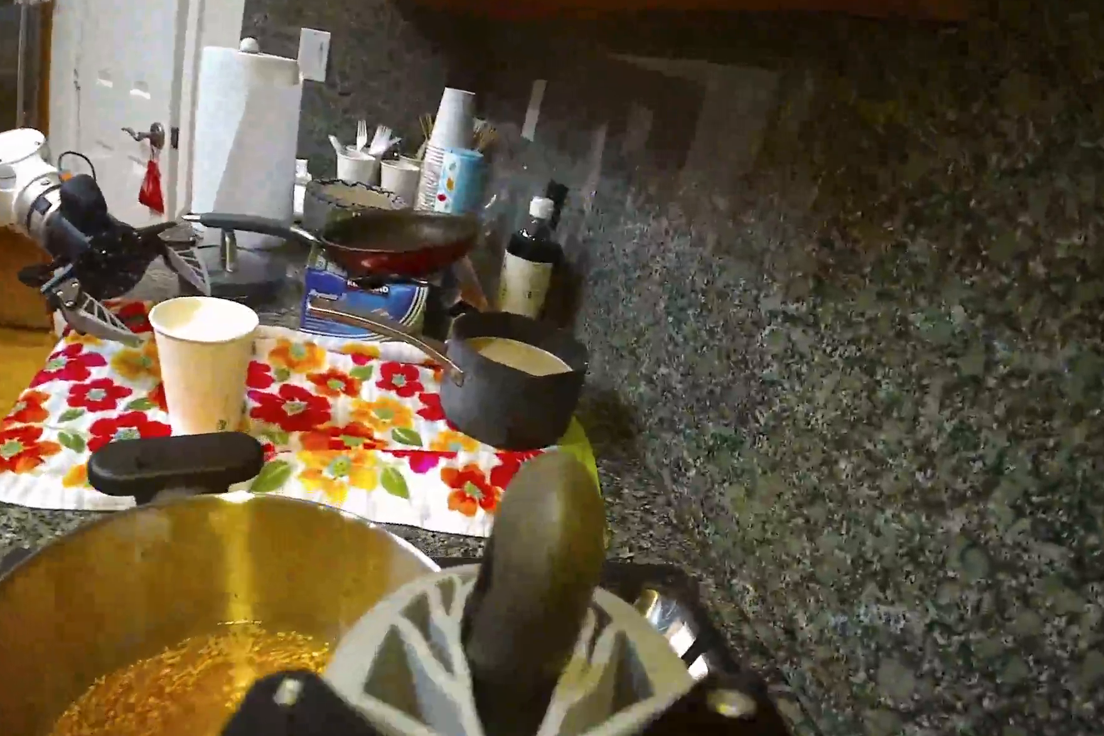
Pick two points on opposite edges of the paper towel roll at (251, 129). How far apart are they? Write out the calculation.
True size ≈ 15.1 cm
Edges: (194, 126), (297, 133)
Size in the image = sqrt((297 - 194)^2 + (133 - 126)^2) = 103 px
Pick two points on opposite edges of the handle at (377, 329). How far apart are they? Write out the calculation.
True size ≈ 16.6 cm
Edges: (307, 297), (463, 370)
Size in the image = sqrt((463 - 307)^2 + (370 - 297)^2) = 172 px
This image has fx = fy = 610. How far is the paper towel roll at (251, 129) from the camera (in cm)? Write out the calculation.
Depth = focal length * true size / size in the image = 610 * 15.1 / 103 = 89.4 cm
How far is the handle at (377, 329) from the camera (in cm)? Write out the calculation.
Depth = focal length * true size / size in the image = 610 * 16.6 / 172 = 58.9 cm
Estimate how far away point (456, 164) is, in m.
1.003
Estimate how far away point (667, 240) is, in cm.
66.0
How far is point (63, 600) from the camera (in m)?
0.210
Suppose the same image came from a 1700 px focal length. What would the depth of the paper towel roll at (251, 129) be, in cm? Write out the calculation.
Depth = focal length * true size / size in the image = 1700 * 15.1 / 103 = 249.2 cm
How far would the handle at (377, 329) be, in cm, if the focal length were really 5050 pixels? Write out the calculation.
Depth = focal length * true size / size in the image = 5050 * 16.6 / 172 = 487.4 cm
